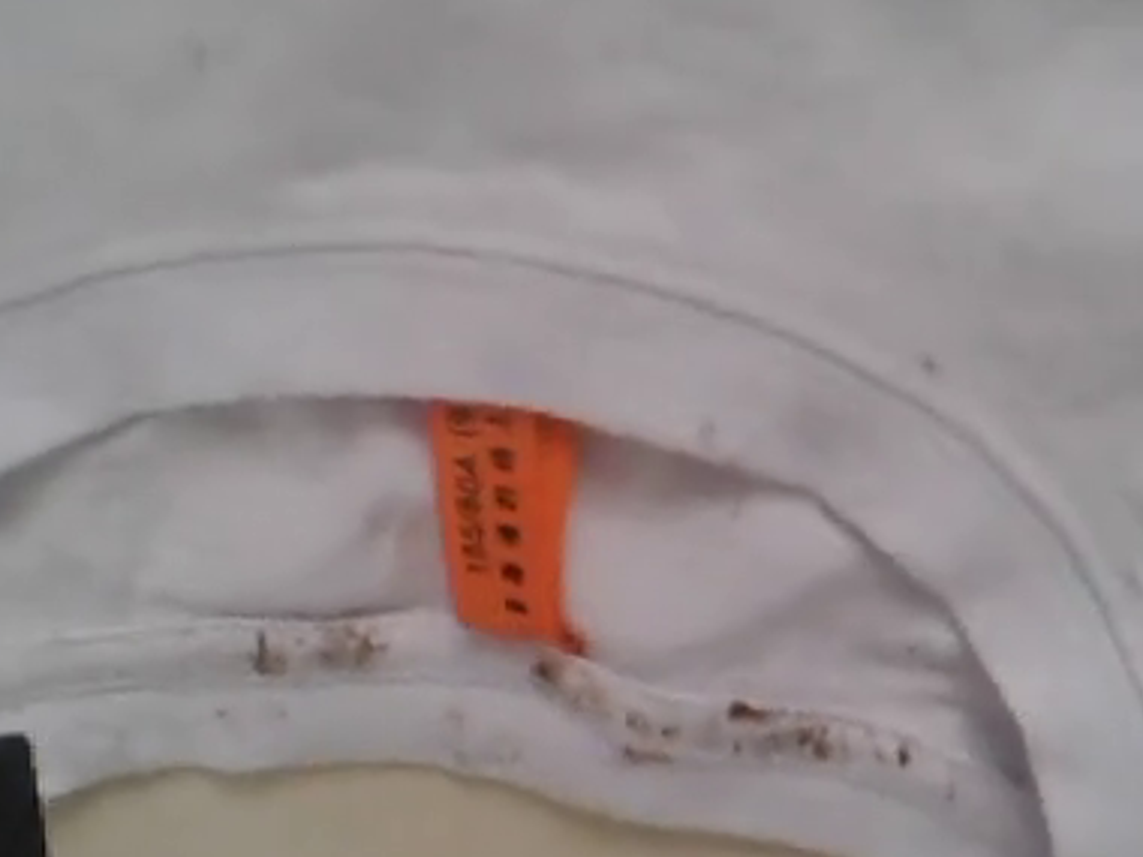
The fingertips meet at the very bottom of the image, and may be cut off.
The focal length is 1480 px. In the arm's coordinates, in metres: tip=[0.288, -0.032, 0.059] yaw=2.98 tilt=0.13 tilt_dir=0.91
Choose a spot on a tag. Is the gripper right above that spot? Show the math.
Tag: pixel (509, 524)
Going straight down, the gripper lands at: (669, 438)
Offset right in the picture ≈ -0.021 m
Offset up in the picture ≈ -0.010 m
Picture right, in the arm's axes = (cos(yaw), sin(yaw)) = (cos(2.98), sin(2.98)) = (-0.987, 0.161)
Picture up, in the arm's axes = (-sin(yaw), cos(yaw)) = (-0.161, -0.987)
Move = offset right · picture right + offset up · picture up = -0.021 · (-0.987, 0.161) + (-0.010) · (-0.161, -0.987) = (0.022, 0.006) m
Target = tip + move = (0.288, -0.032) + (0.022, 0.006) = (0.310, -0.026) m
Distance to move = √(0.022² + 0.006²) = 0.023 m
Lined up (within 0.02 m)? 0.023 ≥ 0.02, so no
